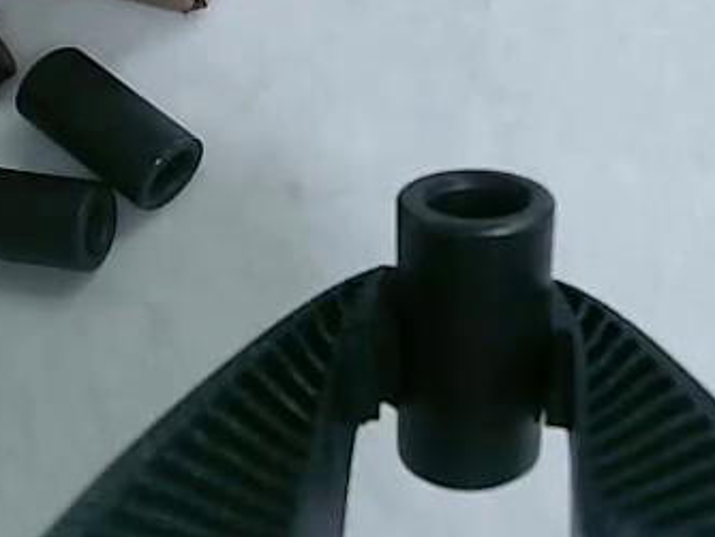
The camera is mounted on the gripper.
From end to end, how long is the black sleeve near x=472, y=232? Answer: 4.2 cm.
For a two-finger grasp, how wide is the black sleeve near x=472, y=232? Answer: 2.0 cm.
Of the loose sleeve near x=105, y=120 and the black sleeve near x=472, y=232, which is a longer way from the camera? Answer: The loose sleeve.
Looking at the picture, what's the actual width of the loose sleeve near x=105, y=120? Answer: 1.7 cm.
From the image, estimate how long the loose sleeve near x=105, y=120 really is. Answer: 3.8 cm.
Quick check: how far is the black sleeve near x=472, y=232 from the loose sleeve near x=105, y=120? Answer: 10.7 cm.
